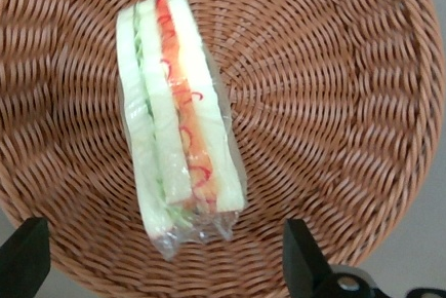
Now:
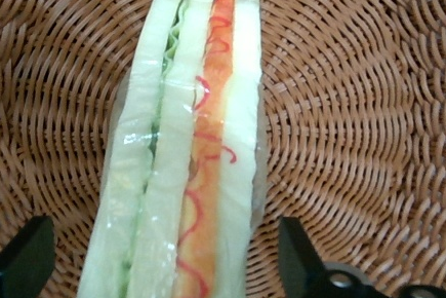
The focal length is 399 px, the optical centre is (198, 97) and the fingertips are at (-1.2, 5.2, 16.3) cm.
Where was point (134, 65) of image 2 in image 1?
[120, 71]
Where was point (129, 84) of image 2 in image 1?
[122, 84]
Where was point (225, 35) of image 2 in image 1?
[169, 25]
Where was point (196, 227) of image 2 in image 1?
[191, 144]
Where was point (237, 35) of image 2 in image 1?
[176, 22]
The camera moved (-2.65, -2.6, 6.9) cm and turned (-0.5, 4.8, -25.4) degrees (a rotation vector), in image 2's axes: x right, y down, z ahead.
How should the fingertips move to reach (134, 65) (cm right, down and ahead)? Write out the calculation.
Same point in image 1: (120, 71)
Lens distortion: small
Without the rotation = (120, 71) rotated by (0.5, -4.8, 25.4) degrees = (106, 28)
Disparity in y = 28 - 65 = -37 px
Pixels from centre = 28 - 97 = -69 px
Depth = (focal length * move down - pixels from centre * move ahead) / disparity = (399 * (-2.6) - (-69) * 6.9) / (-37) = (-1037.4 - (-476.1)) / (-37) = -561.3 / (-37) = 15.2 cm
Right of the camera = (x - centre x) * depth / focal length = (134 - 198) * 15.2 / 399 = -2.4 cm
Down from the camera = (y - centre y) * depth / focal length = (65 - 97) * 15.2 / 399 = -1.2 cm
Offset = (right, down, depth) - fingertips = (-2.4, -1.2, 15.2) - (-1.2, 5.2, 16.3) = (-1.2, -6.4, -1.1) cm
Is that point where the fingertips would close? no
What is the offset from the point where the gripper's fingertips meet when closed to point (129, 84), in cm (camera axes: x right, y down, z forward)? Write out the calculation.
Same point in image 1: (122, 84)
Lens distortion: small
Without the rotation = (122, 84) rotated by (0.5, -4.8, 25.4) degrees = (102, 41)
Disparity in y = 41 - 84 = -43 px
Pixels from centre = 41 - 97 = -56 px
Depth = (focal length * move down - pixels from centre * move ahead) / disparity = (399 * (-2.6) - (-56) * 6.9) / (-43) = (-1037.4 - (-386.4)) / (-43) = -651 / (-43) = 15.1 cm
Right of the camera = (x - centre x) * depth / focal length = (129 - 198) * 15.1 / 399 = -2.6 cm
Down from the camera = (y - centre y) * depth / focal length = (84 - 97) * 15.1 / 399 = -0.5 cm
Offset = (right, down, depth) - fingertips = (-2.6, -0.5, 15.1) - (-1.2, 5.2, 16.3) = (-1.4, -5.7, -1.2) cm
Is that point where the fingertips would close? no
